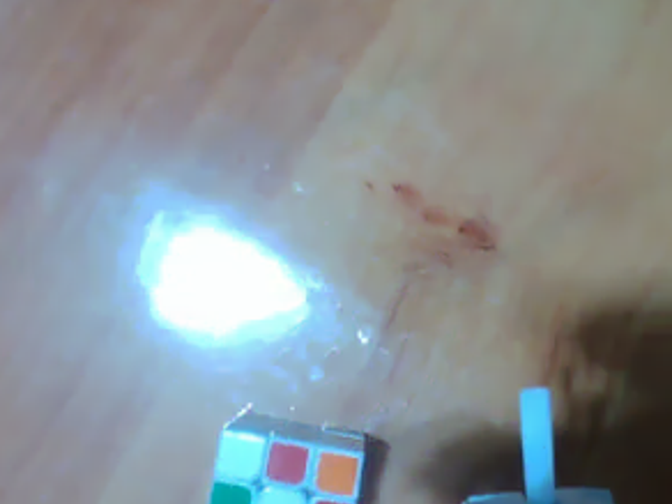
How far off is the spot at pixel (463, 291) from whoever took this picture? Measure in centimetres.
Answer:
approx. 44.3 cm
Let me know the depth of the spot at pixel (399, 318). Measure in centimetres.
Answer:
approx. 44.4 cm
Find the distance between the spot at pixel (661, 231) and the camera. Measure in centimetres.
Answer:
approx. 44.0 cm
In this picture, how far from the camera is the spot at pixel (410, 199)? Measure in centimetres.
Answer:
approx. 44.5 cm
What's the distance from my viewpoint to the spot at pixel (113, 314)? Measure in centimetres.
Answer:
approx. 44.9 cm
